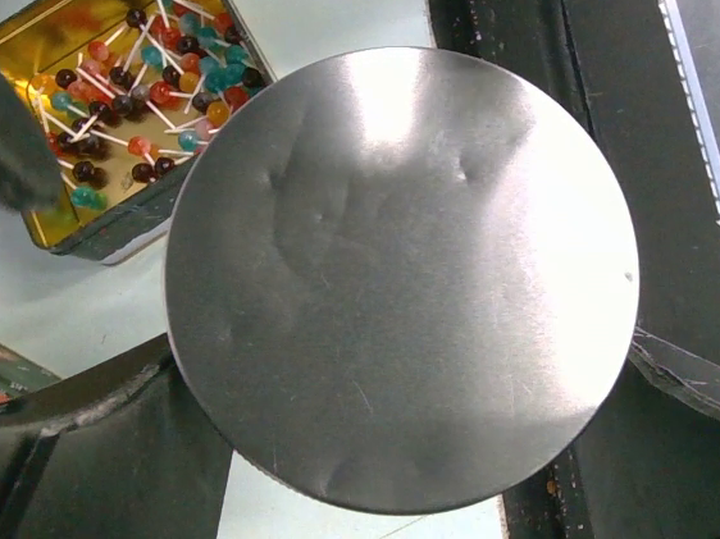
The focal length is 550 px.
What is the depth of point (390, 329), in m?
0.091
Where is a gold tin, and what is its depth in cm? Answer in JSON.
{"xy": [39, 40], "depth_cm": 38.9}
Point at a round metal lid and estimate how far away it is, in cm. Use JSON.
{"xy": [400, 269], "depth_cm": 9.4}
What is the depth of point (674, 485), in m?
0.076
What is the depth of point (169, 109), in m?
0.389
